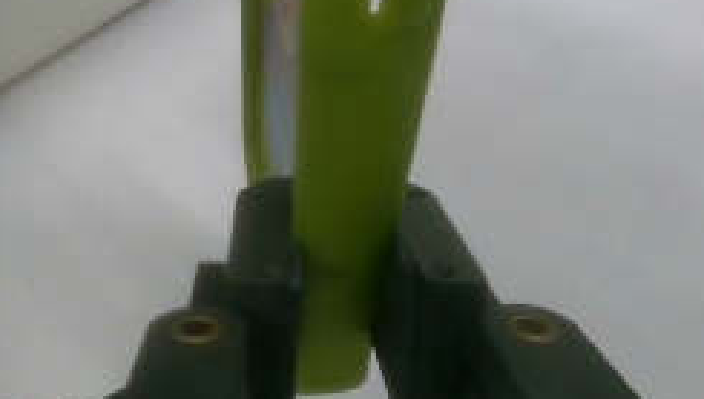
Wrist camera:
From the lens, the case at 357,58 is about 0.07 metres away.
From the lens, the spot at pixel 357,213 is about 0.08 metres away.
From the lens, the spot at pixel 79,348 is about 0.20 metres away.
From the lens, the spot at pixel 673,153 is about 0.22 metres away.
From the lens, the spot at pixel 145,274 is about 0.22 metres away.
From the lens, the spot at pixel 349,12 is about 0.07 metres away.
